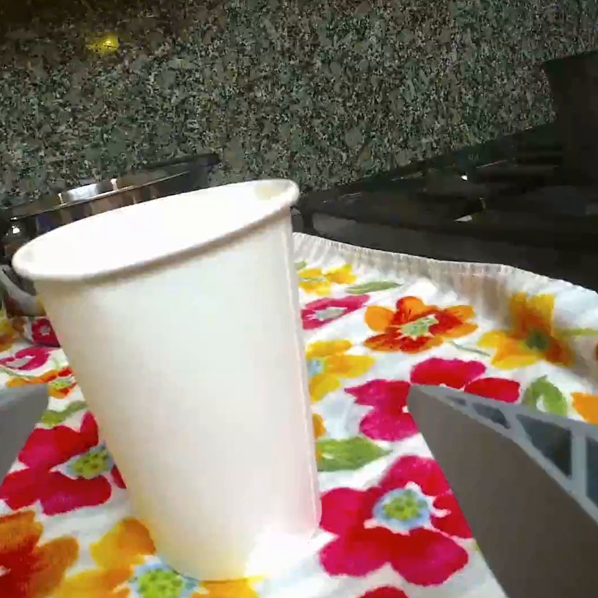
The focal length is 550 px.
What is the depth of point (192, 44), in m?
0.643
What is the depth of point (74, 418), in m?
0.287
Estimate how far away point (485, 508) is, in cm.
8.5
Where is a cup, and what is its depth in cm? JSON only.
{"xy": [167, 297], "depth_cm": 12.8}
